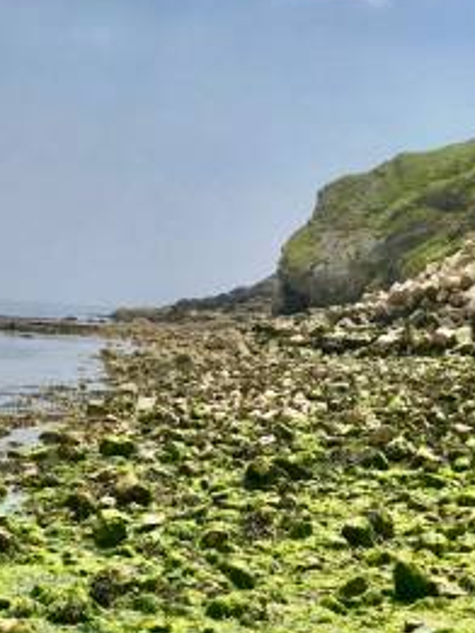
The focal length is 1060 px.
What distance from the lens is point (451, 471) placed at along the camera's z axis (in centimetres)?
2376

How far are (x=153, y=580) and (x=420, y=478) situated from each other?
9.11 m

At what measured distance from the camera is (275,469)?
23.5 metres

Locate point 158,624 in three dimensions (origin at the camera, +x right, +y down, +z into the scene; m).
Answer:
(-1.05, 4.09, 13.74)

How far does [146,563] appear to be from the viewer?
1674 centimetres

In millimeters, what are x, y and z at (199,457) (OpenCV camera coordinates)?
(-940, 3535, 26339)

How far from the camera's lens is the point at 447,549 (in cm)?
1737

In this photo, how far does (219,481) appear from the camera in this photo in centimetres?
2328

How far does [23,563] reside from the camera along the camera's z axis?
657 inches

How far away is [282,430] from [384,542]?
1111 centimetres

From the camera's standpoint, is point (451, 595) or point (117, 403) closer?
point (451, 595)

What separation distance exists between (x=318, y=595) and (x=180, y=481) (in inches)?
345

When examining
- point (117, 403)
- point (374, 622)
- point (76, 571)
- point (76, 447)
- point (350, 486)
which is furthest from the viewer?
point (117, 403)

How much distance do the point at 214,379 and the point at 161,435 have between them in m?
18.2

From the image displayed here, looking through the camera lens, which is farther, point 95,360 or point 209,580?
point 95,360

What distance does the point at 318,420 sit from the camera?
3170 cm

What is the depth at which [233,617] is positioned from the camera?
14189 millimetres

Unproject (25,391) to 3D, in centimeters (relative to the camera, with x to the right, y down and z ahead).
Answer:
(-1014, 365, 5072)

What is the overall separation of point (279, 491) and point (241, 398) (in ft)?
54.9

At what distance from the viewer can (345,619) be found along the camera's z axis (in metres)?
14.0

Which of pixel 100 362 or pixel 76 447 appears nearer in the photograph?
pixel 76 447

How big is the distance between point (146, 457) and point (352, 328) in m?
42.9

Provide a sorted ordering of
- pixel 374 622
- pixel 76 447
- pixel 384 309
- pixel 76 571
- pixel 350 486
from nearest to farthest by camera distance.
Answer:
pixel 374 622 → pixel 76 571 → pixel 350 486 → pixel 76 447 → pixel 384 309
